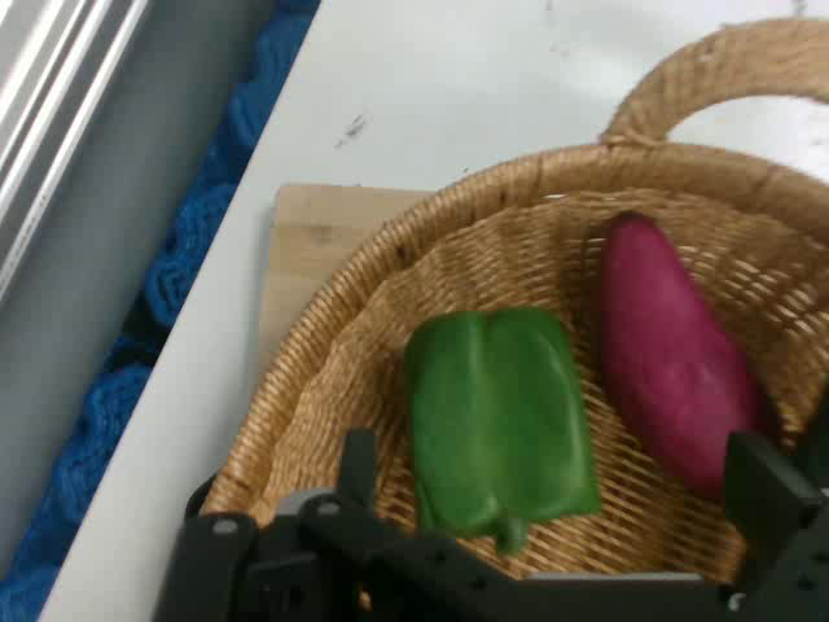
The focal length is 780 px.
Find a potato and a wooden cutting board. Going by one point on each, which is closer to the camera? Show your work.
Potato: pixel (680, 382), depth: about 27.7 cm
Wooden cutting board: pixel (320, 223), depth: about 35.6 cm
Comparison: 27.7 < 35.6
Closer: potato
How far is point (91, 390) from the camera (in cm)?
60.0
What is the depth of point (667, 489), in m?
0.31
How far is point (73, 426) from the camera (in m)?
0.60
